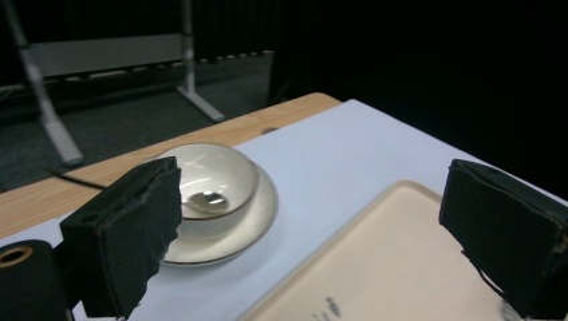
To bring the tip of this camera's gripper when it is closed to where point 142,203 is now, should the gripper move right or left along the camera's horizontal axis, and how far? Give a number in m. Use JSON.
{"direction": "left", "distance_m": 0.045}

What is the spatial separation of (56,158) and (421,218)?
1.48 meters

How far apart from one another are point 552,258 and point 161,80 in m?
2.22

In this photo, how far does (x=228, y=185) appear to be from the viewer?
0.34m

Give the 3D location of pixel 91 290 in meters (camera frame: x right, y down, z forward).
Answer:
(-0.041, 0.028, 0.061)

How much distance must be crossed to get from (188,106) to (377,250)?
166.3cm

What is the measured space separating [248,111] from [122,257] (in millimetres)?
1824

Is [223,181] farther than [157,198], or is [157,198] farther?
[223,181]

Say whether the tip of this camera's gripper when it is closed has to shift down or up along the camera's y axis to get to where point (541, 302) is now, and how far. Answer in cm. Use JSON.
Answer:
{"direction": "down", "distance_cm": 2.4}

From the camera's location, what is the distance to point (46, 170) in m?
1.21

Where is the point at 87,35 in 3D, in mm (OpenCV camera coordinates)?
(-1038, -665, 1524)

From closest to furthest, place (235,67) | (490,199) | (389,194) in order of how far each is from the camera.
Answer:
(490,199)
(389,194)
(235,67)

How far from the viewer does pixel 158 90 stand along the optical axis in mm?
1897

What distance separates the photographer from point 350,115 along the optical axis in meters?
0.62

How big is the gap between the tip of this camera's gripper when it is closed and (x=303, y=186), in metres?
0.30

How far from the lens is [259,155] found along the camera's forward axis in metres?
0.46

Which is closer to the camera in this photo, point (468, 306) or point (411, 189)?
point (468, 306)

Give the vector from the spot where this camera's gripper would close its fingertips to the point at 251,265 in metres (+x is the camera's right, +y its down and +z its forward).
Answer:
(-0.044, 0.102, 0.190)

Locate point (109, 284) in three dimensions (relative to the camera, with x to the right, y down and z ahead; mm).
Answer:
(-37, 26, 61)

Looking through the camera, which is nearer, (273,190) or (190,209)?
(190,209)

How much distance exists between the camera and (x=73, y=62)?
4.478ft

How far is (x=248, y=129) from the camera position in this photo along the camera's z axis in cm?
55.5

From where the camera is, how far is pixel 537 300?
2.52 inches

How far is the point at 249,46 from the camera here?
2.58 meters

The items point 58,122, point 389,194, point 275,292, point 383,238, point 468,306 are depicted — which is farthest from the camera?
point 58,122

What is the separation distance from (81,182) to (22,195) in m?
0.06

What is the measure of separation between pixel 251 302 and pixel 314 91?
1473mm
